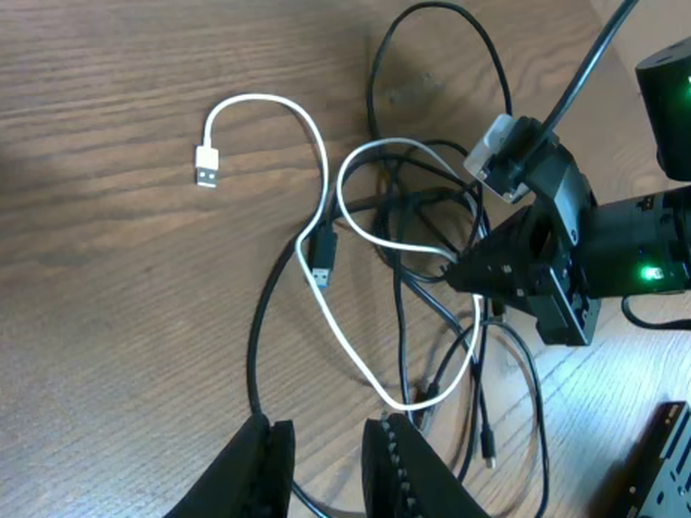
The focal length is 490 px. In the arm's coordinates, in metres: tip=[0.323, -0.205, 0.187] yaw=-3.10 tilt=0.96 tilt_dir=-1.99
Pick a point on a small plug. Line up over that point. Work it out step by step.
Small plug: pixel (208, 154)
Spot straight below the gripper: (125, 447)
Error right in the image: about 0.024 m
Error up in the image: about 0.180 m
Image right, in the arm's axes = (cos(yaw), sin(yaw)) = (cos(-3.10), sin(-3.10)) = (-0.999, -0.042)
Image up, in the arm's axes = (-sin(yaw), cos(yaw)) = (0.042, -0.999)
Move = error right * image right + error up * image up = 0.024 * (-0.999, -0.042) + 0.180 * (0.042, -0.999) = (-0.016, -0.181) m
New position = tip + move = (0.323, -0.205) + (-0.016, -0.181) = (0.307, -0.386) m
Distance to move = sqrt((-0.016)^2 + (-0.181)^2) = 0.182 m
Lined up before the move (within 0.02 m)? 0.182 >= 0.02, so no
